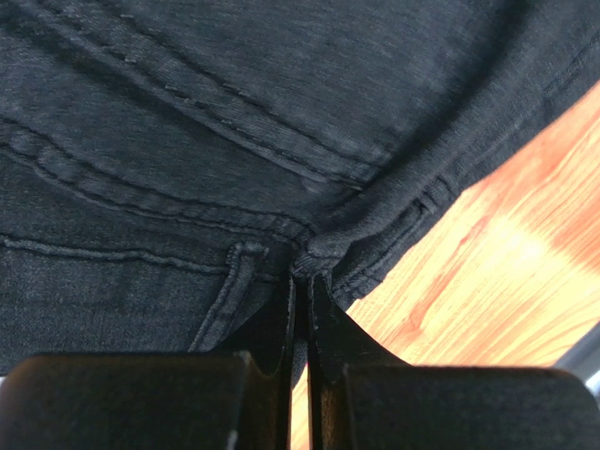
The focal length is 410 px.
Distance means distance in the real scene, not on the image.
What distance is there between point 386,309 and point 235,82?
0.109 meters

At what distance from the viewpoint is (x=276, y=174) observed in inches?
5.41

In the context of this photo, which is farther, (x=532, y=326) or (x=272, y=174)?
(x=532, y=326)

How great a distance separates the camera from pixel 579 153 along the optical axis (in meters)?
0.145

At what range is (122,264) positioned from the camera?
0.469ft

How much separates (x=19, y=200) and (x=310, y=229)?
0.317 feet

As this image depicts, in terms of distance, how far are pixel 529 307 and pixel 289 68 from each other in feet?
0.474

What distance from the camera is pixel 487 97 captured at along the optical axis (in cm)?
12.8

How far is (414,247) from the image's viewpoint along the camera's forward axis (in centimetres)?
15.9

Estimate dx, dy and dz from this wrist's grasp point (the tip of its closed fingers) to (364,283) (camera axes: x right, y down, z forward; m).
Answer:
(0.024, 0.002, 0.009)

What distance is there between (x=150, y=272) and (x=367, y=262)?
0.079 meters

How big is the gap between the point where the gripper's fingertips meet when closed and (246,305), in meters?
0.024

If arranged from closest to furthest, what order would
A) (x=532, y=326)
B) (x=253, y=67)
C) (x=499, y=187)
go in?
(x=253, y=67), (x=499, y=187), (x=532, y=326)

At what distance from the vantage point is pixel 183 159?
0.133 m

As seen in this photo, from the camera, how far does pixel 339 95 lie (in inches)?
5.11

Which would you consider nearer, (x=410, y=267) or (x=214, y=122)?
(x=214, y=122)

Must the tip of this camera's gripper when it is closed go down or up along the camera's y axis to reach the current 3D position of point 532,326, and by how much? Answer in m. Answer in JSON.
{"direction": "down", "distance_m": 0.026}

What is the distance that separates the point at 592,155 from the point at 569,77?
33 millimetres

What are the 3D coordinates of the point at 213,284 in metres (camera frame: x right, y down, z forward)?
(-0.032, 0.022, 0.150)

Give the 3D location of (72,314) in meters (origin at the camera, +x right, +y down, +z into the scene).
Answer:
(-0.083, 0.033, 0.147)

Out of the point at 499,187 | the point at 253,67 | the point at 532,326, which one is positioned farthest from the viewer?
the point at 532,326

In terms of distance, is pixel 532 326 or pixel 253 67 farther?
pixel 532 326

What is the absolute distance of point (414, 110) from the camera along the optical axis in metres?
0.134

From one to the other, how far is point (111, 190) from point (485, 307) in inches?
6.16

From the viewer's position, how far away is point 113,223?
139mm

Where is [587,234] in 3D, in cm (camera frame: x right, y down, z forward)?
(11.6, 0.4, 16.1)

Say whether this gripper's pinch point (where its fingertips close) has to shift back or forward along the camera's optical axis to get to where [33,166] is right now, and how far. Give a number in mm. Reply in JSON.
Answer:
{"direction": "back", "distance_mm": 23}
